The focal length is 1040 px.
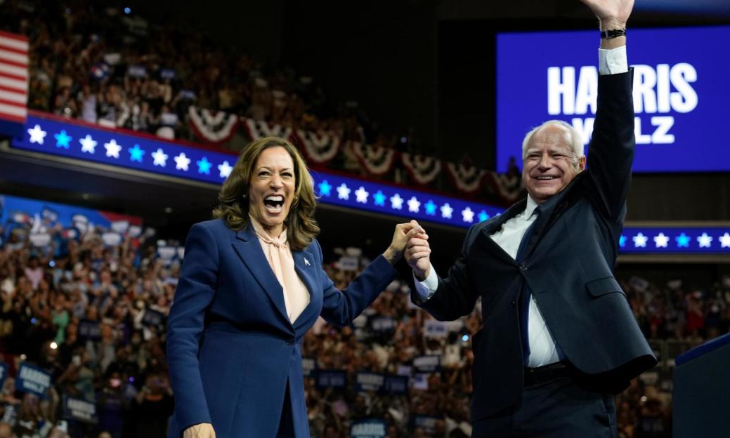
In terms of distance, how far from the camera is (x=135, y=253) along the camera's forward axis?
488 inches

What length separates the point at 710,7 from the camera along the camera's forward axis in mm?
18294

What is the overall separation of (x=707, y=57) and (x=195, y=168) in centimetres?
914

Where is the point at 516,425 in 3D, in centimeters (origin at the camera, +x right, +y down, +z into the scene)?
(37, 50, 253)

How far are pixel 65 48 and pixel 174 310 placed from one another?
11.0m

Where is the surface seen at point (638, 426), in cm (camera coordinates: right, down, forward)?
(266, 203, 1023)

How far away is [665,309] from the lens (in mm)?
16418

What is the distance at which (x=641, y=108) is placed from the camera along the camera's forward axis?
57.8ft

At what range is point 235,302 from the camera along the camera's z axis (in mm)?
2602

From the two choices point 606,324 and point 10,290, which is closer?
point 606,324

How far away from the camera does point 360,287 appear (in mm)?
3045

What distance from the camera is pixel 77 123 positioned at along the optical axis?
12453mm

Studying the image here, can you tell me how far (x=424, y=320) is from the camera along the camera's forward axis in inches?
502

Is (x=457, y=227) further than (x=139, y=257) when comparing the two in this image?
Yes

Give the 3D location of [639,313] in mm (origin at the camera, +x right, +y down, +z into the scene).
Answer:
(4182, 1443, 16016)

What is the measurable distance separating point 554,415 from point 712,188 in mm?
17831

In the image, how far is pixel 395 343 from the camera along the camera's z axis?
11.5 m

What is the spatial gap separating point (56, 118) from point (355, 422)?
6.20 m

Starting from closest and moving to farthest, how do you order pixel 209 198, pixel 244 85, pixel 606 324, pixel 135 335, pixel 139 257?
pixel 606 324
pixel 209 198
pixel 135 335
pixel 139 257
pixel 244 85

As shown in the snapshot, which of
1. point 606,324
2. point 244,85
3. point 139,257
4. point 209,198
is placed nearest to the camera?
point 606,324

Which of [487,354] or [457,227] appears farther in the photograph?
[457,227]

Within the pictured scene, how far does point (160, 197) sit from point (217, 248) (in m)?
12.7

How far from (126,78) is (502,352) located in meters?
11.3
